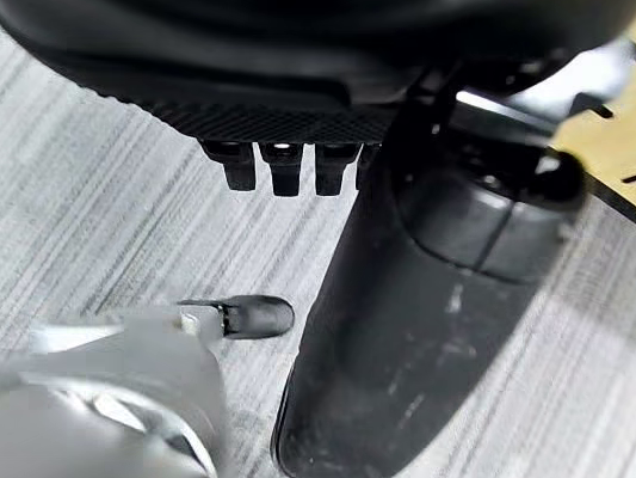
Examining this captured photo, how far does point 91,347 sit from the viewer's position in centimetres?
20.1

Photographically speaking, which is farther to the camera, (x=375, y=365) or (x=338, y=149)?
(x=338, y=149)

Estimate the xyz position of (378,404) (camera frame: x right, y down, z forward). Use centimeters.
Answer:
(1.2, 3.2, 6.8)

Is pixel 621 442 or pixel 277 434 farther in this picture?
pixel 621 442

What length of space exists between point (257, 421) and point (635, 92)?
2.298ft

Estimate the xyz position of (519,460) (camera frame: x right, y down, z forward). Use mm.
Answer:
(365, 401, 647)

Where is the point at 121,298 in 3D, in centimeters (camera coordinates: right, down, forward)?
(-31.5, 9.5, 57.5)

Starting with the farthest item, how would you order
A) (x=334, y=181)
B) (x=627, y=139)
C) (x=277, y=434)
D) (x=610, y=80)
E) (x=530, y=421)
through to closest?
(x=530, y=421)
(x=627, y=139)
(x=334, y=181)
(x=277, y=434)
(x=610, y=80)

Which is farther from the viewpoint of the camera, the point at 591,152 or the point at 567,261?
the point at 567,261

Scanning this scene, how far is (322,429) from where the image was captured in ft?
0.253

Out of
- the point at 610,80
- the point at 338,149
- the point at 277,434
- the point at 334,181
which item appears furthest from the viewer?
the point at 334,181

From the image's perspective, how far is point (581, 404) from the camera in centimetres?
67.5

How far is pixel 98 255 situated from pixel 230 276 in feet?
0.693

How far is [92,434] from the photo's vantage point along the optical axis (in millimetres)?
137

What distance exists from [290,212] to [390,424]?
57.2 cm

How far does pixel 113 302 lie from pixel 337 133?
0.605m

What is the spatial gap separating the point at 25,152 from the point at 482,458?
930mm

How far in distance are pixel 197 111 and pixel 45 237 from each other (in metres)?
0.649

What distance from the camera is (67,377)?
155 mm

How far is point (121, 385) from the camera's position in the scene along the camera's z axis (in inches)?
6.26

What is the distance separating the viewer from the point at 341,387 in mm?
70

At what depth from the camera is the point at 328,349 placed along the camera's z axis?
7.0cm

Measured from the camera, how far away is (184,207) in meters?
0.607
